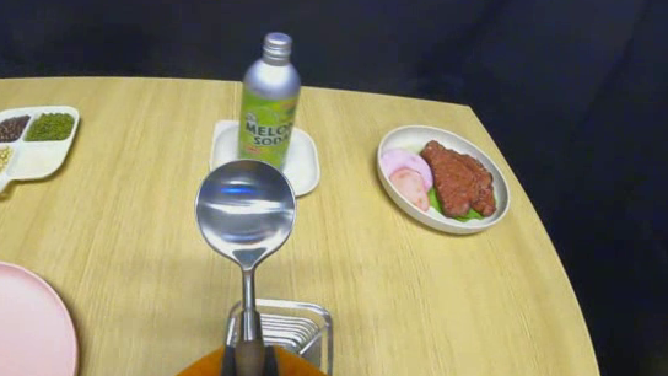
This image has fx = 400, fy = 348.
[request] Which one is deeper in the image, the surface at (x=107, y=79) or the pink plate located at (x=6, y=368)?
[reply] The surface at (x=107, y=79) is further away.
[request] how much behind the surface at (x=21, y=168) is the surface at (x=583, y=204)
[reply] 409 mm, approximately.
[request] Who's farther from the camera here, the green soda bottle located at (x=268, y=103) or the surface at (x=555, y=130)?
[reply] The surface at (x=555, y=130) is farther.
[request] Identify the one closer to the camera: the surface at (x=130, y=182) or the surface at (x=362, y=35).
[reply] Pretty sure it's the surface at (x=130, y=182).
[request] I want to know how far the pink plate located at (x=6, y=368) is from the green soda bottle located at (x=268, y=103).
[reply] About 394 mm apart.
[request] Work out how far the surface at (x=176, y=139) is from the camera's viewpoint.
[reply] 516 mm or so.
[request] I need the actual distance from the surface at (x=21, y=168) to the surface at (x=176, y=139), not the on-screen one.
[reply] Around 218 mm, point to point.
